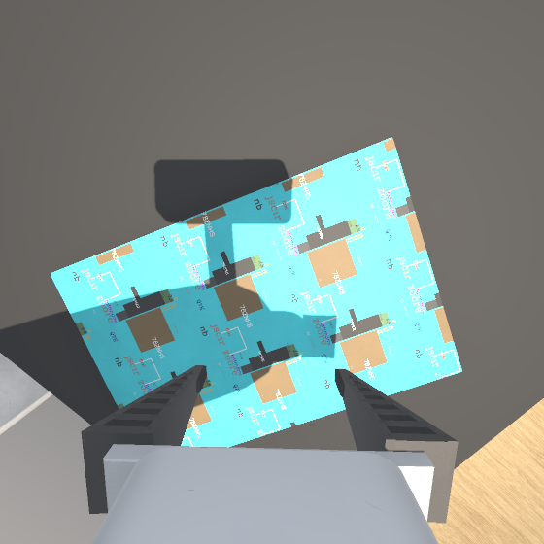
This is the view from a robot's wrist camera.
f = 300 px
- From the tips of the fingers, how far is it to the book at pixel (271, 301)? Measure in cm.
- About 5.9 cm from the book at pixel (271, 301).
- In camera terms, does the TCP go up or down to point at pixel (433, 117)?
- Move the hand up.
- The gripper should point straight at pixel (532, 249). How far must it move in each in-plane direction? Measure in cm.
- 17.6 cm right and 5.4 cm up, then it's aligned.
- how much do i slide the jaws over and up or down so they're lined up on pixel (17, 58)
Measure in cm.
- The offset is 16.2 cm left and 17.4 cm up.
- What lateral correction lines the TCP up with pixel (433, 117)? Measure in cm.
- Approximately 10.2 cm right.
